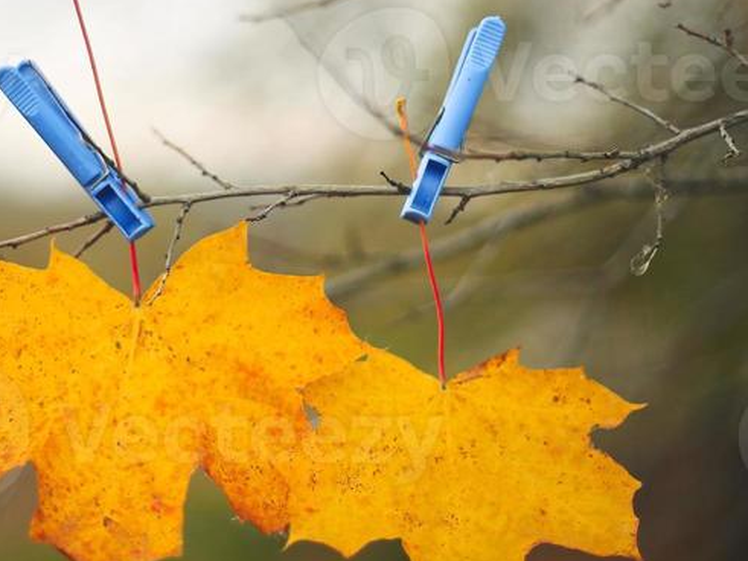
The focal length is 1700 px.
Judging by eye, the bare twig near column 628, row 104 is 0.589 m from the camera.
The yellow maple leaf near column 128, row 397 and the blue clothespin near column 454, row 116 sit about 0.163 m from each other.
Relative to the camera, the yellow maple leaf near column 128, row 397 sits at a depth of 0.615 m.
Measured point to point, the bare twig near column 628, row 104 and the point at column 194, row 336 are 0.174 m apart.
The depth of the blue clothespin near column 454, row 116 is 0.552 m.
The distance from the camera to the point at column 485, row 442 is 0.617 m.
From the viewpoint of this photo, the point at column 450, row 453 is 0.615 m away.
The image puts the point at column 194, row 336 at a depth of 0.615 m.
